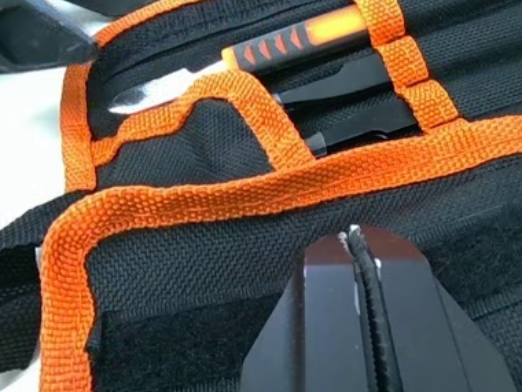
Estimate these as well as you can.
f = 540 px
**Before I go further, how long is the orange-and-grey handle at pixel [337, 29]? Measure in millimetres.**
About 39 millimetres, I think.

